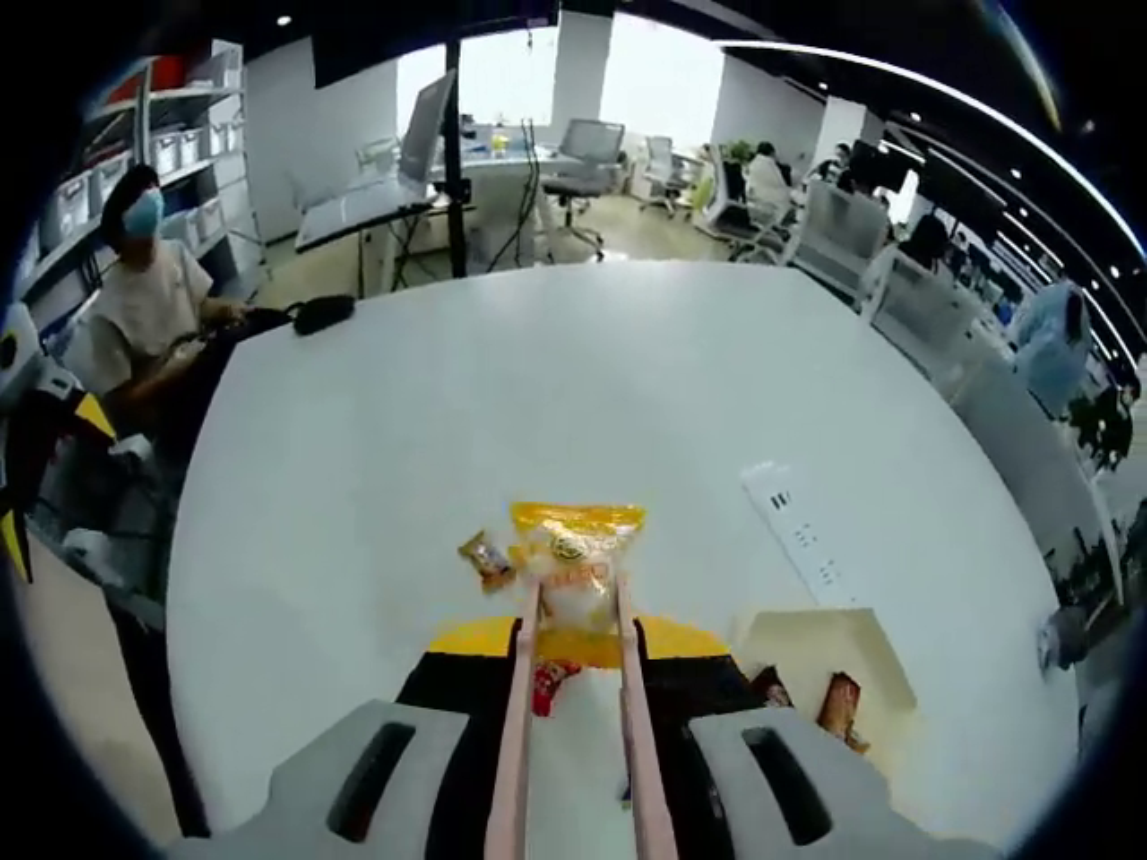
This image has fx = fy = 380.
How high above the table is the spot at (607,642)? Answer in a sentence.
Its height is 13 centimetres.
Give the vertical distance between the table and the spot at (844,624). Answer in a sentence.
Its height is 2 centimetres.
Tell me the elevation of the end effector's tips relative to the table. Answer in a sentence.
The drop is 13 centimetres.
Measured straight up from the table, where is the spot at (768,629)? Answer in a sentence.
It's 2 centimetres up.
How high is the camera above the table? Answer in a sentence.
It's 26 centimetres up.
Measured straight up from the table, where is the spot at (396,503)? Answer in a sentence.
It's 0 centimetres up.
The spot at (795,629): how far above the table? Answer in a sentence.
It's 2 centimetres up.
